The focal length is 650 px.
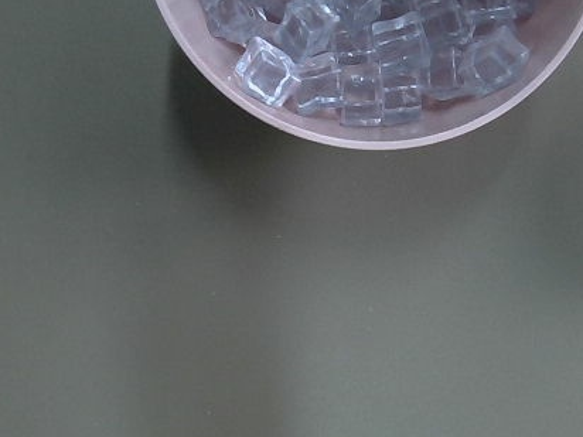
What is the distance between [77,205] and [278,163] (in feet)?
0.380

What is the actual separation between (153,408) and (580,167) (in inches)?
11.02

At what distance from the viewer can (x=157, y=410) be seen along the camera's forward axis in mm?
382

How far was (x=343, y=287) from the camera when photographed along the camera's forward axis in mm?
372

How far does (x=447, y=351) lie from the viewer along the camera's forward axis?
368mm

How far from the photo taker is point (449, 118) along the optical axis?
30.1cm

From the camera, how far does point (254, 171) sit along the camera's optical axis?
1.228 ft

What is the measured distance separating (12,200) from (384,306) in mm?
219

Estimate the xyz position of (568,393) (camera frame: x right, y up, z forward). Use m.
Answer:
(0.159, -0.101, 0.364)

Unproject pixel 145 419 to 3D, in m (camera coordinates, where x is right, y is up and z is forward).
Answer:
(-0.083, -0.115, 0.382)

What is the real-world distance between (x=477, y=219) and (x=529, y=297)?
54 millimetres

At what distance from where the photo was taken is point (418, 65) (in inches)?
12.33

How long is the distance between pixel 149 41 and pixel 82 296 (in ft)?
0.488

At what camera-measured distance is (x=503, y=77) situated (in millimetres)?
301

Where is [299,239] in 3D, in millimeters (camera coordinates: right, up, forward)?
(5, -12, 373)

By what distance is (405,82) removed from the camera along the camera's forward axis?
31.6cm

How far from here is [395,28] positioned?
310 millimetres

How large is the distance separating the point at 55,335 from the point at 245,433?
0.121 m
